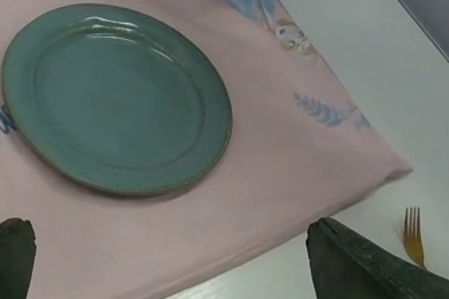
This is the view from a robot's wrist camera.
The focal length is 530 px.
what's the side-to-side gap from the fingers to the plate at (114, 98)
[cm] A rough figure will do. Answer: 7 cm left
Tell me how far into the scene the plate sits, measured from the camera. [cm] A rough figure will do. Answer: ~49 cm
